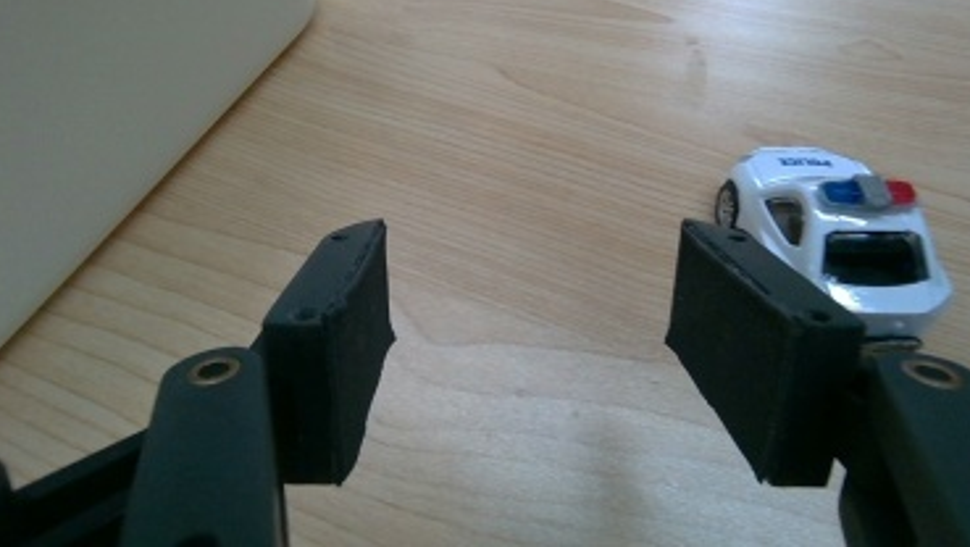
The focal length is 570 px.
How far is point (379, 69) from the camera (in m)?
0.222
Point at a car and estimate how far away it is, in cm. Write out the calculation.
Location: (834, 216)
Endpoints: (750, 154), (945, 306)
Apparent span = √((945 - 750)² + (306 - 154)²) = 247 px
True span ≈ 6.0 cm
Distance from the camera = focal length · true span / apparent span = 570 · 6.0 / 247 = 13.8 cm
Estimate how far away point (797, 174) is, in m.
0.156
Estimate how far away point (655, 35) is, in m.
0.226
